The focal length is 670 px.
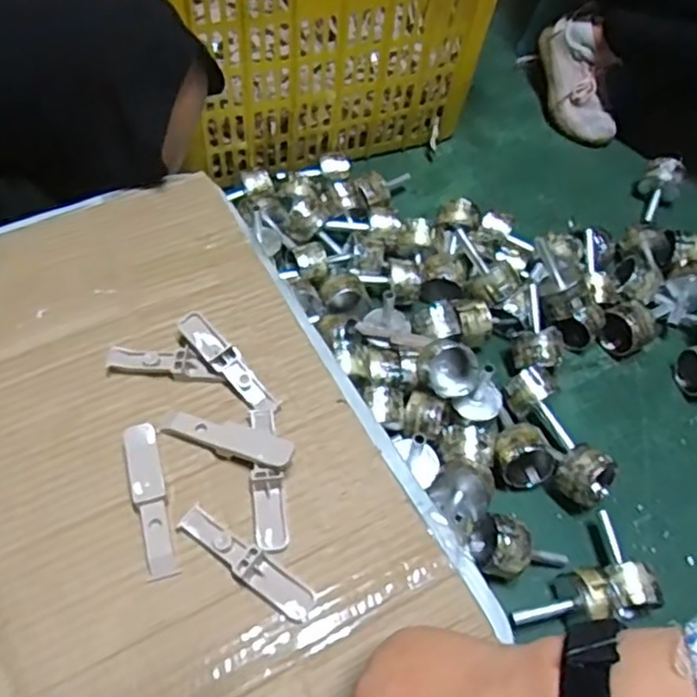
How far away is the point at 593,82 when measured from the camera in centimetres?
114.8

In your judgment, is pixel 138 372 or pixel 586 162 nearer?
pixel 138 372

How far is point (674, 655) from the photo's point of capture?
28.3 centimetres

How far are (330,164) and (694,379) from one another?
0.59 meters

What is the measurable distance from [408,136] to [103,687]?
940mm

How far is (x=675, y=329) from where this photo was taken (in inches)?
36.09

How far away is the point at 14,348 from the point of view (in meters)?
0.50

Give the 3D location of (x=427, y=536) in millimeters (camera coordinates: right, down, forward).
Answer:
(52, 126, 447)

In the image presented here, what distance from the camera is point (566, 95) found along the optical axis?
1161 millimetres

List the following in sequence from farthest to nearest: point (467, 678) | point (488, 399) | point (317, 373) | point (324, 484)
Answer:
1. point (488, 399)
2. point (317, 373)
3. point (324, 484)
4. point (467, 678)

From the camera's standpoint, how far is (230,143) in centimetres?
97.5

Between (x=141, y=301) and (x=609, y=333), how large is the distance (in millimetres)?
618

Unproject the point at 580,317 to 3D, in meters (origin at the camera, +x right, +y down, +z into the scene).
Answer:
(0.297, -0.040, 0.867)

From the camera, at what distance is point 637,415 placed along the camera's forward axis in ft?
2.82

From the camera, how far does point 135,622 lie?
397 mm

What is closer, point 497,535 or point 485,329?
point 497,535

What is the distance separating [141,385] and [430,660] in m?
0.28

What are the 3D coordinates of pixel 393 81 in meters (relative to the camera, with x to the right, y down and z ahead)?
(0.066, -0.395, 1.006)

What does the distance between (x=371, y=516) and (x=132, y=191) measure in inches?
14.51

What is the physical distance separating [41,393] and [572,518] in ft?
1.92

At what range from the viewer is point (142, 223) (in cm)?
58.2

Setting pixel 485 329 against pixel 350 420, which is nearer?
pixel 350 420

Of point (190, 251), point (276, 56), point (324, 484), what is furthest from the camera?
point (276, 56)
